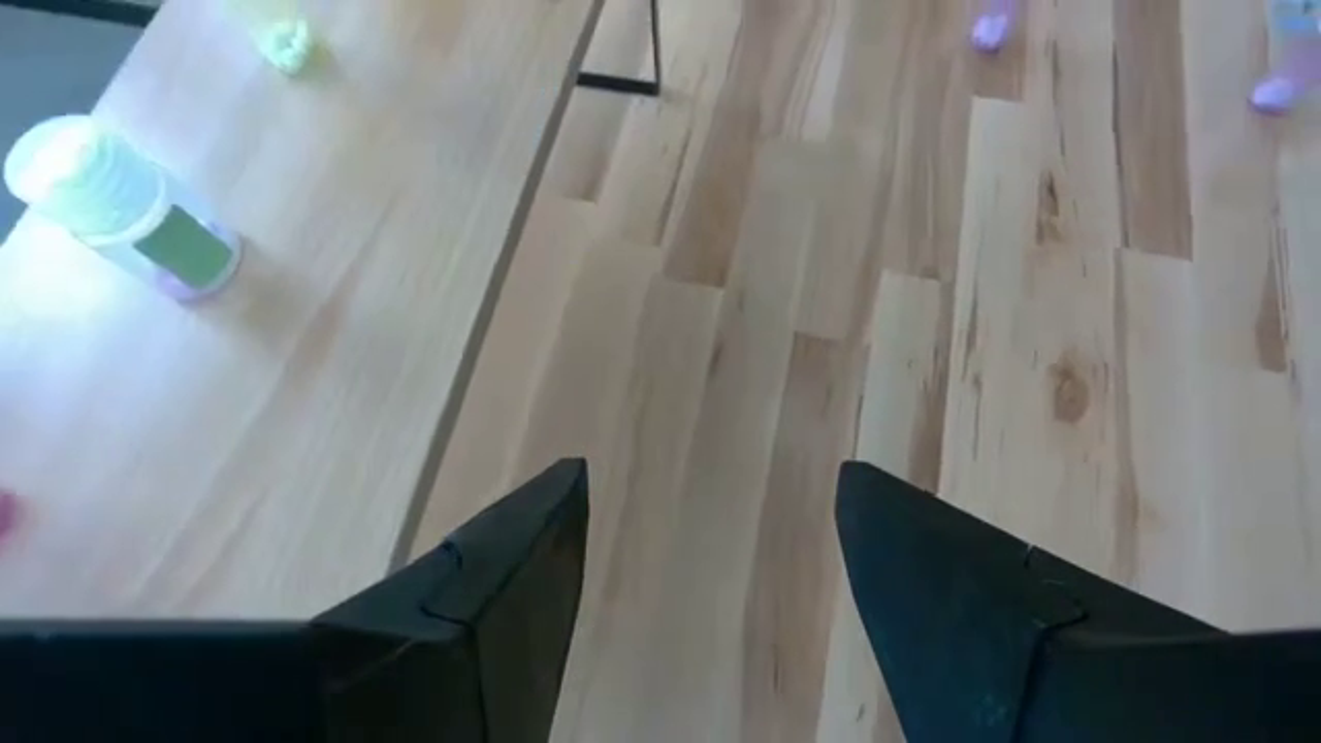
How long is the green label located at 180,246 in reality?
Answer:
Approximately 2.7 centimetres.
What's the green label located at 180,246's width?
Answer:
I'd say 1.8 centimetres.
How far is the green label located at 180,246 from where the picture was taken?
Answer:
22.1 centimetres from the camera.
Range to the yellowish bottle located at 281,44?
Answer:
It's 27.6 centimetres away.
